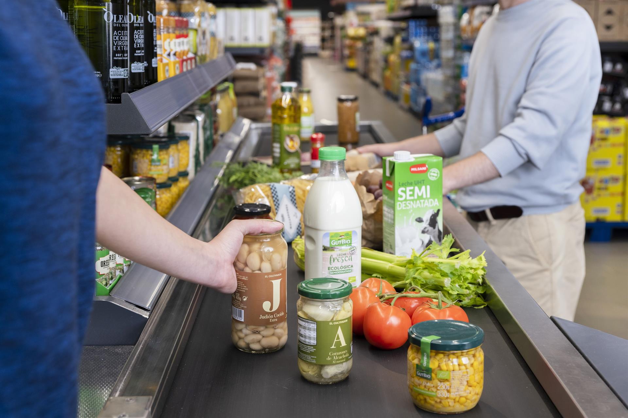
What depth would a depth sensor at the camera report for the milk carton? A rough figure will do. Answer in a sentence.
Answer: From where the picture was taken, the milk carton is about 182 centimetres away.
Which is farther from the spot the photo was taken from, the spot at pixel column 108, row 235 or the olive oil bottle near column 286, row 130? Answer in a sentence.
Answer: Comparing how far the spot at pixel column 108, row 235 and the olive oil bottle near column 286, row 130 are from the camera, the farther is the olive oil bottle near column 286, row 130.
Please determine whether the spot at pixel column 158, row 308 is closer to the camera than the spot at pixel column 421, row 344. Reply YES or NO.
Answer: NO.
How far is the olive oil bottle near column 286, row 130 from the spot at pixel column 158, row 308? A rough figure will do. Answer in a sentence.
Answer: The 3D distance between the olive oil bottle near column 286, row 130 and the spot at pixel column 158, row 308 comes to 105 centimetres.
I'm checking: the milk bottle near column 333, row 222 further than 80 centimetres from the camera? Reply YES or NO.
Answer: YES.
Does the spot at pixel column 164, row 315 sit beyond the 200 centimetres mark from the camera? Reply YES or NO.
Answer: NO.
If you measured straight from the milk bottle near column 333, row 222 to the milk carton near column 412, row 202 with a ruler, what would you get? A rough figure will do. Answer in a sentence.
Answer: As the crow flies, the milk bottle near column 333, row 222 to the milk carton near column 412, row 202 is 23 centimetres.
